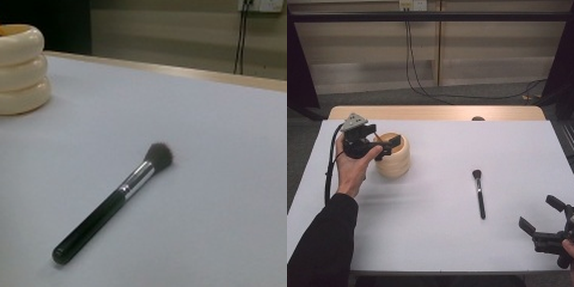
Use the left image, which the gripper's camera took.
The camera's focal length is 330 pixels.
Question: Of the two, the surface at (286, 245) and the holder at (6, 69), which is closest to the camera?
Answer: the surface at (286, 245)

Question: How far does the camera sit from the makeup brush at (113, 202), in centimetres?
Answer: 25.4 cm

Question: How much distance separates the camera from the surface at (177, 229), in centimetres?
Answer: 24.2 cm

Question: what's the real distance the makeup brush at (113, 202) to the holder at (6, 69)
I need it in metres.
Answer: 0.235 m

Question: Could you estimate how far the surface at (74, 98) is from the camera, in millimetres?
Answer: 462 mm

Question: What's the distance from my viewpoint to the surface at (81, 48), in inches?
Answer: 61.8 in

